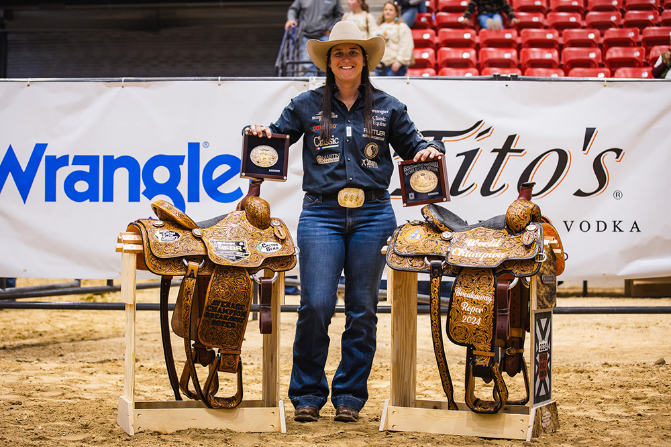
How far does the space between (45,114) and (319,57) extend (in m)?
3.06

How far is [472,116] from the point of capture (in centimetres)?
873

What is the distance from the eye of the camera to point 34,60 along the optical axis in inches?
1088

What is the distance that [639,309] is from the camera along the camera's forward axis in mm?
8367

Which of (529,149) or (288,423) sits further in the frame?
(529,149)

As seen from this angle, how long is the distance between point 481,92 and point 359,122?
2.82 metres

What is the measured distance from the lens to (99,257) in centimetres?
881

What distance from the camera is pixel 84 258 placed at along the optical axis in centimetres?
884

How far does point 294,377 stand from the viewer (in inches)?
244

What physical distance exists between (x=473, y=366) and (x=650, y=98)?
395 cm

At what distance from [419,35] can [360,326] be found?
14.5 metres

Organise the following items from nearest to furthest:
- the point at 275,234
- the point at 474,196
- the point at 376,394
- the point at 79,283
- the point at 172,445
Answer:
the point at 172,445 → the point at 275,234 → the point at 376,394 → the point at 474,196 → the point at 79,283

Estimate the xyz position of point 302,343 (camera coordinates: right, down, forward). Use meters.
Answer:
(-0.16, 0.57, 6.09)

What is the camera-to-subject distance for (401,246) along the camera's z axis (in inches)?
224

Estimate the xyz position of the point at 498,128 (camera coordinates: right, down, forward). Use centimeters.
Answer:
(110, -64, 872)

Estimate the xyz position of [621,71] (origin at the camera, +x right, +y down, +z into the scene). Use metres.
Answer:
(3.98, -2.12, 17.92)

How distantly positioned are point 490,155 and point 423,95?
2.04 ft

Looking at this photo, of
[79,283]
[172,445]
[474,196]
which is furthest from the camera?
[79,283]

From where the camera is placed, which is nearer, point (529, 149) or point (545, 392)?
point (545, 392)

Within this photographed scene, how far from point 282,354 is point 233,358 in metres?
4.11

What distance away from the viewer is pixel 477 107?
28.7 ft

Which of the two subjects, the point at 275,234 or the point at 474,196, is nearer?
the point at 275,234

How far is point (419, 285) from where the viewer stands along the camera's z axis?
497 inches
